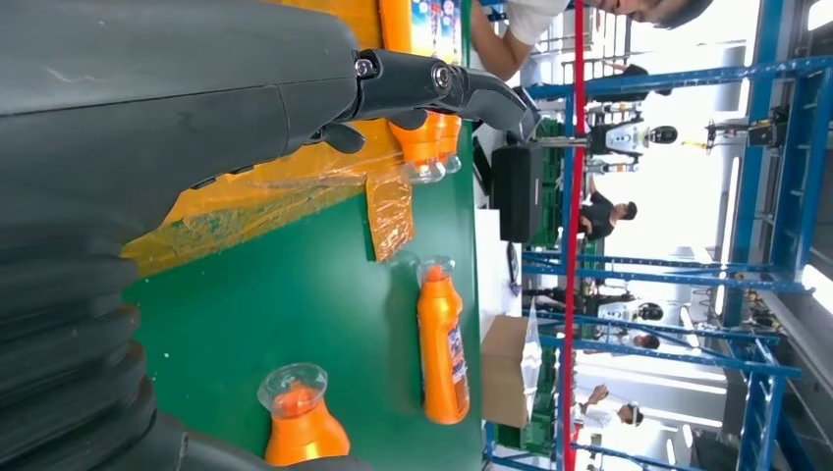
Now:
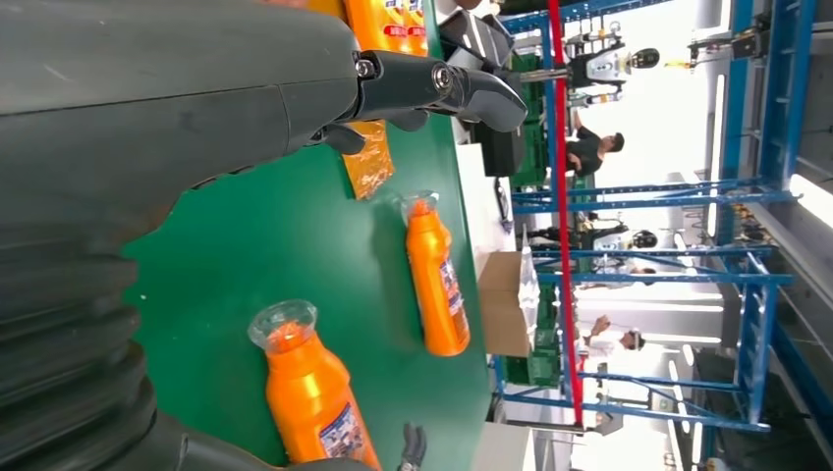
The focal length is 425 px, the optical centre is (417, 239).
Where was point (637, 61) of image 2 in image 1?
[655, 136]
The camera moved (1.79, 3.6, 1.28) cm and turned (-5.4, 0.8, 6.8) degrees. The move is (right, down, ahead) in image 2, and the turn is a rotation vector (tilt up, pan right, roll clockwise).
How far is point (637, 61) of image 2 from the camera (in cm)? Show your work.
In image 1: (655, 136)
Lens distortion: small
With the camera's turn undone = (655, 136) rotated by (5.4, -0.8, -6.8) degrees = (638, 65)
Shift in y = 65 − 61 = 4 px, too small to triangulate
Depth ≈ 347.7 cm
